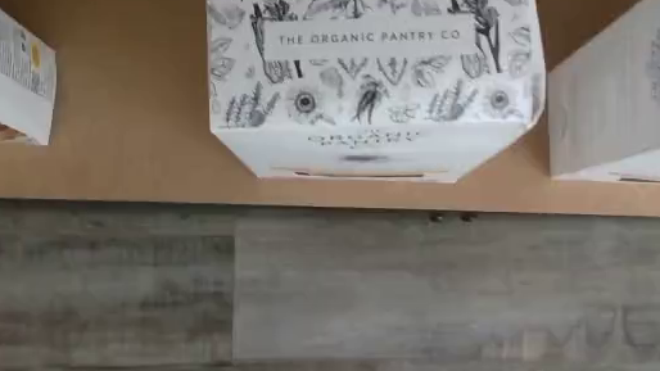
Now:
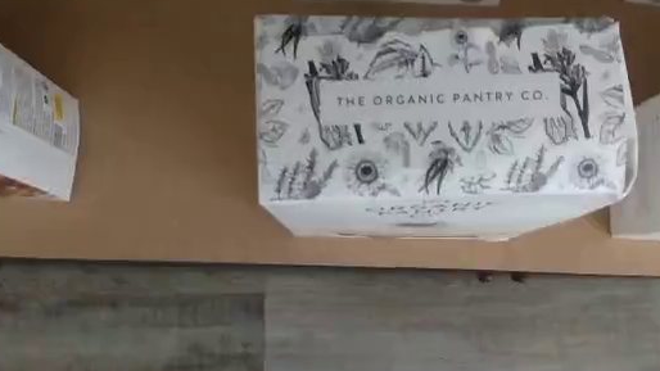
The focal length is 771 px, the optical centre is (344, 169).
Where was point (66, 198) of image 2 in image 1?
[44, 142]
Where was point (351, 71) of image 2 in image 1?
[291, 12]
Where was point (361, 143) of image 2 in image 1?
[300, 77]
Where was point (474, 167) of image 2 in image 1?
[400, 98]
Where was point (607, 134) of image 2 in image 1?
[516, 69]
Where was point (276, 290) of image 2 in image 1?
[245, 232]
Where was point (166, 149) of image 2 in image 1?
[138, 97]
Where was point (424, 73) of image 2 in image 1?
[356, 15]
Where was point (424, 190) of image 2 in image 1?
[356, 119]
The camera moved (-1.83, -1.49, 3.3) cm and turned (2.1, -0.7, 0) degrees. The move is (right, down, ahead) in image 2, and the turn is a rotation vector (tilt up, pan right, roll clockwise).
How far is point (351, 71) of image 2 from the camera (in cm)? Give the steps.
Same point in image 1: (291, 12)
Lens distortion: small
Without the rotation = (291, 12) rotated by (-2.1, 0.7, 0) degrees = (301, 41)
Disparity in x = 301 − 351 = -50 px
Pixels from centre = 301 − 344 = -43 px
Depth = (focal length × move right − pixels from centre × move ahead) / disparity = (771 × (-1.83) − (-43) × 3.3) / (-50) = (-1410.93 − (-141.9)) / (-50) = -1269.03 / (-50) = 25.4 cm
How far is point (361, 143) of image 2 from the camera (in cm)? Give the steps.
Same point in image 1: (300, 77)
Lens distortion: small
Without the rotation = (300, 77) rotated by (-2.1, 0.7, 0) degrees = (310, 106)
Disparity in x = 310 − 361 = -51 px
Pixels from centre = 310 − 344 = -34 px
Depth = (focal length × move right − pixels from centre × move ahead) / disparity = (771 × (-1.83) − (-34) × 3.3) / (-51) = (-1410.93 − (-112.2)) / (-51) = -1298.73 / (-51) = 25.5 cm
